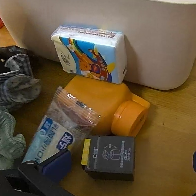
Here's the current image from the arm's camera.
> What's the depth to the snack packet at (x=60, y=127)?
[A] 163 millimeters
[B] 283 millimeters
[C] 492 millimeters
[A]
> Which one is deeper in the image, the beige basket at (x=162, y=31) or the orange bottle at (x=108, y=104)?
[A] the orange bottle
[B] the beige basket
[A]
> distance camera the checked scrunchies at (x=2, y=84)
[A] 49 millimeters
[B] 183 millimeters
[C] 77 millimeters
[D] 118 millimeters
[B]
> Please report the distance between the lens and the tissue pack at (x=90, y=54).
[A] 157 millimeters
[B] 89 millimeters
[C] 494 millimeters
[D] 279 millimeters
[A]
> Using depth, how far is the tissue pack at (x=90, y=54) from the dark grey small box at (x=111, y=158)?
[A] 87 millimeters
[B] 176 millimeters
[A]
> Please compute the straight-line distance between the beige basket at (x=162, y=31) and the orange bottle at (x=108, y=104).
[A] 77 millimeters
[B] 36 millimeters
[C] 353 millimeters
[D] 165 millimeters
[A]
